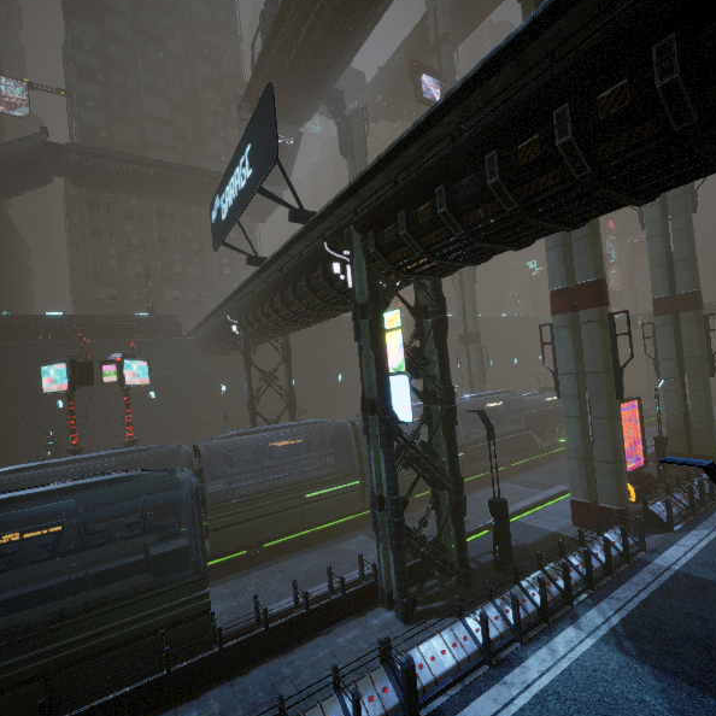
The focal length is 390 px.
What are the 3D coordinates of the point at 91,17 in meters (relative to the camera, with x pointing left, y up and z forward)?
(27.34, 34.89, 41.08)

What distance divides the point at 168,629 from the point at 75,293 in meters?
42.7

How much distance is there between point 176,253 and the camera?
142 ft

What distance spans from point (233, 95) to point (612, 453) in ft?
186

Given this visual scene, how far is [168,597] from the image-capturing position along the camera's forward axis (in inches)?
403

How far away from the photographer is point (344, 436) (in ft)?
72.9

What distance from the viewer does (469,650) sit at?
925cm

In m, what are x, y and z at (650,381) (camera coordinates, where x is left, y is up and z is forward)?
(-40.37, -3.29, 52.32)

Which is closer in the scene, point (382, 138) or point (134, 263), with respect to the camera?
point (134, 263)

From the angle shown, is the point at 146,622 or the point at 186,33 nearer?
the point at 146,622

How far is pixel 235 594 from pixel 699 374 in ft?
84.8

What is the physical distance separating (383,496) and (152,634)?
23.0 ft

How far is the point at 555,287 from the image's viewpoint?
54.0ft

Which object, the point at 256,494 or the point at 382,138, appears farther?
the point at 382,138

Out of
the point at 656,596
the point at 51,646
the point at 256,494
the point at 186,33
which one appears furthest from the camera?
the point at 186,33

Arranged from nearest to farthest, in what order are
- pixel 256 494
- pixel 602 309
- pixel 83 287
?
pixel 602 309 < pixel 256 494 < pixel 83 287

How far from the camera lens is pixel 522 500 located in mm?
20781

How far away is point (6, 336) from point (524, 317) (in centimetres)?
6090

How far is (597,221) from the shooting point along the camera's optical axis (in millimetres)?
15264

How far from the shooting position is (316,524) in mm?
21127

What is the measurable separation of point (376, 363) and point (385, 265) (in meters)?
2.83

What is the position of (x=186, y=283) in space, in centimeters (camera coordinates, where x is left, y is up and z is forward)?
(1902, 818, 4346)

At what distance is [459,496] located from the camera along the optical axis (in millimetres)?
12415
